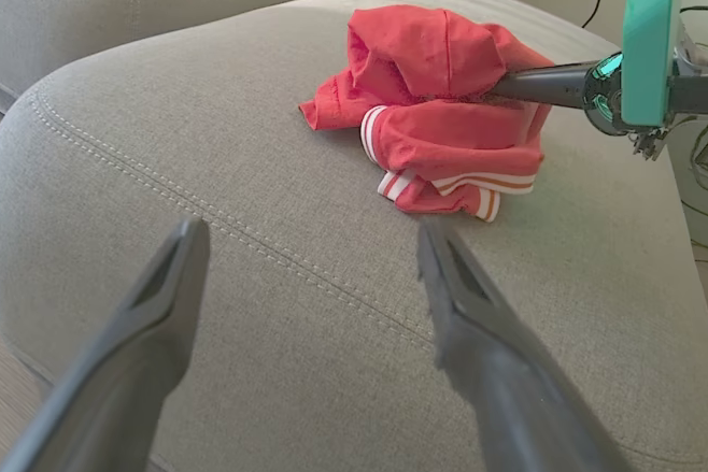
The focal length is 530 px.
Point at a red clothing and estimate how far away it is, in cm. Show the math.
Location: (452, 137)
Edge pixels: (349, 59), (539, 168)
Span in the image = sqrt((539 - 349)^2 + (168 - 59)^2) = 219 px
Actual span ≈ 14.4 cm
Distance from the camera = focal length * actual span / span in the image = 530 * 14.4 / 219 = 34.8 cm
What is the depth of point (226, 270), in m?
0.310
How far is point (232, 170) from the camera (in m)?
0.337
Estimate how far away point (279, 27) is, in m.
0.527
